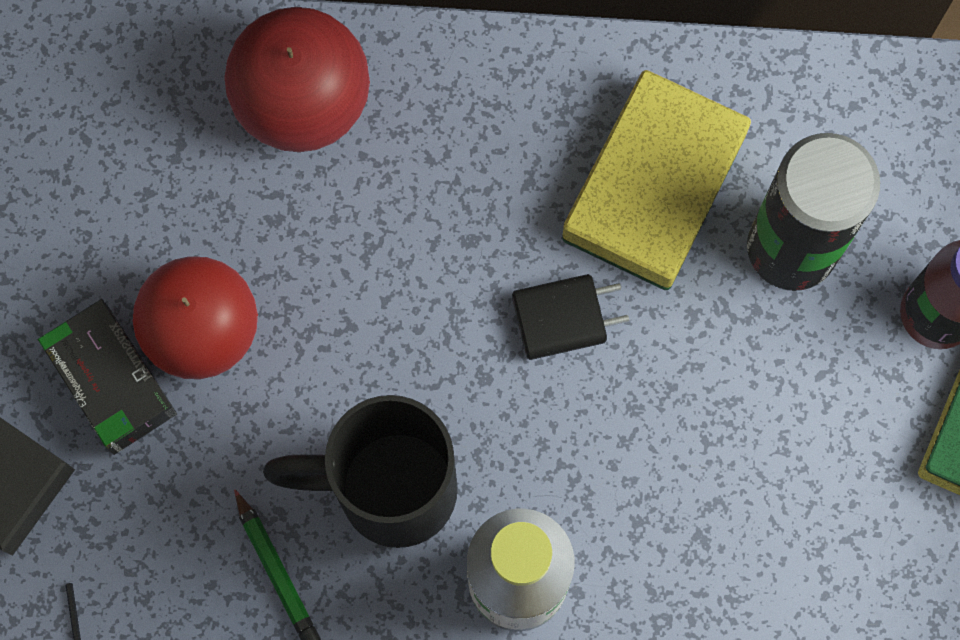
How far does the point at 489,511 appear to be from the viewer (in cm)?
112.0

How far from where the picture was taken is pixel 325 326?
114.5cm

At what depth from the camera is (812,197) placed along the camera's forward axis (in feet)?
3.35

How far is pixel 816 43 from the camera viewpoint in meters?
1.18

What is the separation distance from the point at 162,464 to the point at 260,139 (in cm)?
19.2

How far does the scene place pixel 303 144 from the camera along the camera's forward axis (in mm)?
1125

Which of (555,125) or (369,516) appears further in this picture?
(555,125)

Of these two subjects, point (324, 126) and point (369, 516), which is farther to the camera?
point (324, 126)

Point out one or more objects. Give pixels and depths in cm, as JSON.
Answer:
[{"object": "can", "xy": [812, 210], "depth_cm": 102.0}, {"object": "box", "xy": [107, 377], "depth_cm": 111.2}]

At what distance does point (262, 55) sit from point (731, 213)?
0.29m

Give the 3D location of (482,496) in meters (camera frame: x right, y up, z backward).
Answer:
(0.001, -0.099, -1.122)

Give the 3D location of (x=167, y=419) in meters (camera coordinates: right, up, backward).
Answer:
(-0.177, -0.056, -1.129)

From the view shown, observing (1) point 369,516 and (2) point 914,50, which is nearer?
(1) point 369,516

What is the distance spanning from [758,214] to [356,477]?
0.881 ft

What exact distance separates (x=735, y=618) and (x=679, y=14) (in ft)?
2.75

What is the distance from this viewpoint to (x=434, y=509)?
40.52 inches

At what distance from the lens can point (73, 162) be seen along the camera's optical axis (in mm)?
1168

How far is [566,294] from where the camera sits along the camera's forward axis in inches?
44.63
